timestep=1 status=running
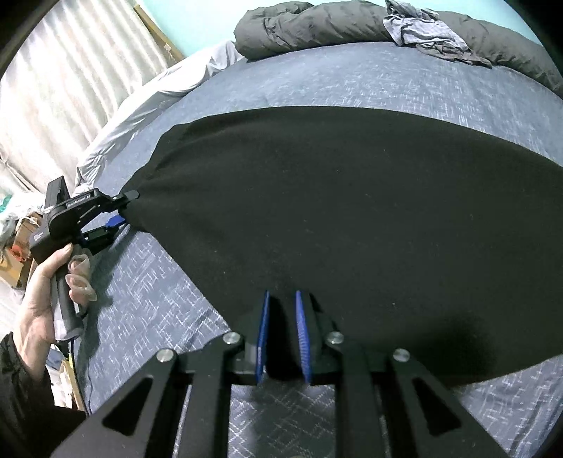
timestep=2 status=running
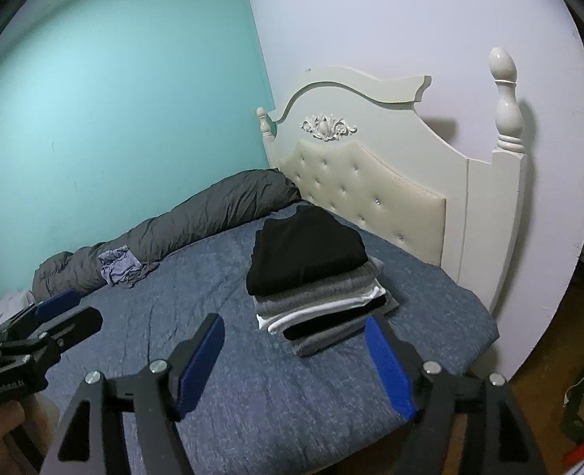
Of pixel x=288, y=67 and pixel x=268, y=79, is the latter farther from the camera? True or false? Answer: true
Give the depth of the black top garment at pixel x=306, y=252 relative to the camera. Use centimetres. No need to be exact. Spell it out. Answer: forty-six centimetres
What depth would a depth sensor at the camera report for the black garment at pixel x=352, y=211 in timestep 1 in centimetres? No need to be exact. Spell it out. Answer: fourteen centimetres
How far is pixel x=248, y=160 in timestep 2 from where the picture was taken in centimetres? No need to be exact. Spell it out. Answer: one hundred fifty-four centimetres
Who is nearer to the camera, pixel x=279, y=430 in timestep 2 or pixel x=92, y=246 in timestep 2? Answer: pixel x=279, y=430 in timestep 2
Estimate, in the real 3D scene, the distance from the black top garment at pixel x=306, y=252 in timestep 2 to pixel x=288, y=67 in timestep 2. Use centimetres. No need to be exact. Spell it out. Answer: one hundred twelve centimetres
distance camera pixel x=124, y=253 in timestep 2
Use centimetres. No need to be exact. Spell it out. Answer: one hundred eight centimetres
